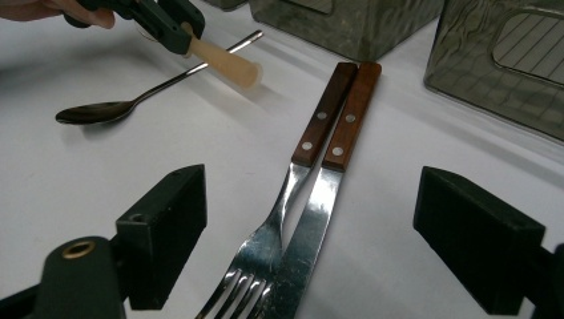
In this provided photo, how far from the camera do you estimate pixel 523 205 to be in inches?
5.48

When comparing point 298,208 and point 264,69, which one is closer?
point 298,208

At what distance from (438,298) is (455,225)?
0.208ft

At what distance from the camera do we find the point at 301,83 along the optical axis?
22.1 cm

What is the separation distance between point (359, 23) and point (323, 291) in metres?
0.175

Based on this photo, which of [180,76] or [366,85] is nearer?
[366,85]

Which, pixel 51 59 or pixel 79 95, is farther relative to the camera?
pixel 51 59

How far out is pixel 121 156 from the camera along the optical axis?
0.197 meters

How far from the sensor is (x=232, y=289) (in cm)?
13.1

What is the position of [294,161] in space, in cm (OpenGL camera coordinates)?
(0.7, -0.1, -16.7)

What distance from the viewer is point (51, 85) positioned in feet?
0.892

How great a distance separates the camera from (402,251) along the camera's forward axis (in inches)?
5.20

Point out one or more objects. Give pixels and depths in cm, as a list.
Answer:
- wood-handled fork (280, 219): 14.9 cm

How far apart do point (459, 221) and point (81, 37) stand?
0.412m

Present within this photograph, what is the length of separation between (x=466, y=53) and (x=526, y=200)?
0.285ft

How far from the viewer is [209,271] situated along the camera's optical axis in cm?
13.8

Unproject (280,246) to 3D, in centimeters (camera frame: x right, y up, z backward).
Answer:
(-0.1, -4.2, -14.0)

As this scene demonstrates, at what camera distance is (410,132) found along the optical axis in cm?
17.7
